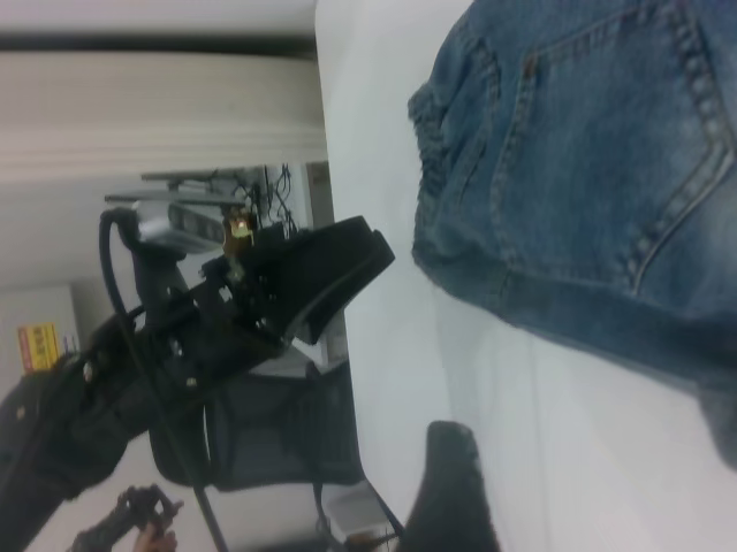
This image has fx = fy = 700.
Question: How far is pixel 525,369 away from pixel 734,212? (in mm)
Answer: 231 millimetres

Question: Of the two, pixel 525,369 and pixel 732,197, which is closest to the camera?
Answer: Pixel 732,197, by the look of it.

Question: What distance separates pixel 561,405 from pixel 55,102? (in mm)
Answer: That's roughly 633 millimetres.

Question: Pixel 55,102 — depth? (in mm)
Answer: Roughly 773 millimetres from the viewpoint.

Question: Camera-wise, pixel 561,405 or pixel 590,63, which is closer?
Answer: Going with pixel 590,63.

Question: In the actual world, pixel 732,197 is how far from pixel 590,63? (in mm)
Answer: ~102 millimetres

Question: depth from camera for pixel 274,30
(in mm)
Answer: 861 millimetres from the camera.

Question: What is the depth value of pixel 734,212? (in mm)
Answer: 253 millimetres, roughly.

